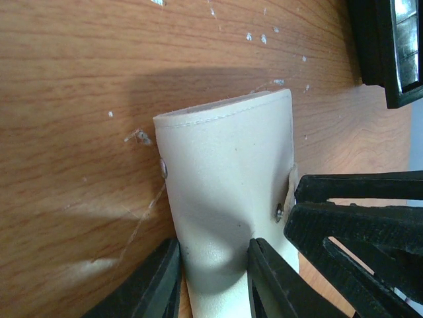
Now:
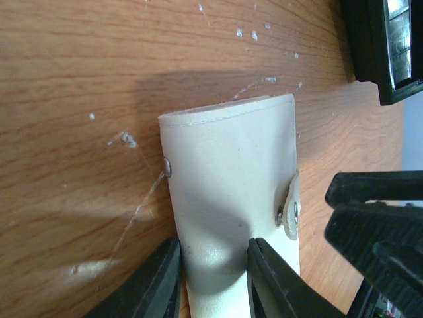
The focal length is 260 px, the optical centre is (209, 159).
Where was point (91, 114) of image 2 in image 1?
[110, 112]
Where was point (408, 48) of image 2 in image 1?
[416, 52]
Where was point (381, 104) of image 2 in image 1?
[388, 107]
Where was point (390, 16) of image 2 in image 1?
[398, 20]
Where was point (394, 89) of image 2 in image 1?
[401, 92]
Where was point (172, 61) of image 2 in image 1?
[185, 63]
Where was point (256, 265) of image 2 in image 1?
on the gripper
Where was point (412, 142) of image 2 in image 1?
[420, 147]
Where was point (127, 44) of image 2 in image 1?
[144, 47]
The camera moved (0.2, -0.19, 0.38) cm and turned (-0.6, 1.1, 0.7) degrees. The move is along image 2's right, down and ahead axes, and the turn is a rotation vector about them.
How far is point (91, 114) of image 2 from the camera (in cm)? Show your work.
Same point in image 1: (110, 112)
Lens distortion: small
Corrected for the turn = (110, 112) rotated by (0.6, -1.1, -0.7) degrees = (103, 110)
Shift in x = 103 - 91 = 12 px
Pixels from centre = 103 - 209 = -106 px
Depth = (focal length · move right - pixels from centre · move ahead) / shift = (260 · 0.2 - (-106) · 0.38) / 12 = (52 - (-40.28)) / 12 = 92.28 / 12 = 7.7 cm
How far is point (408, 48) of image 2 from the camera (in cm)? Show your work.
Same point in image 1: (416, 52)
Lens distortion: small
Corrected for the turn = (416, 52) rotated by (0.6, -1.1, -0.7) degrees = (408, 48)
Shift in x = 408 - 408 = 0 px, too small to triangulate
Depth by eye ≈ 20.0 cm
